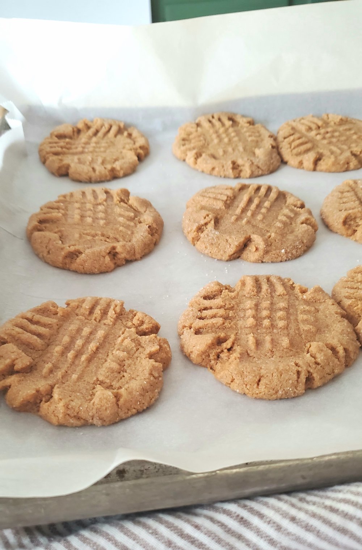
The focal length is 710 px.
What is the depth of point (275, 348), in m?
0.284
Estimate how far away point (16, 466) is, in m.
0.241
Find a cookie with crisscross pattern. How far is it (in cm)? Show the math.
Position in the image: (268, 336)
Endpoints: (178, 324), (358, 348)
Apparent span = √((358 − 178)² + (348 − 324)²) = 182 px
Real span ≈ 7.4 cm
Distance from the camera = focal length × real span ÷ apparent span = 710 × 7.4 ÷ 182 = 28.9 cm
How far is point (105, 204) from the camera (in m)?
0.361
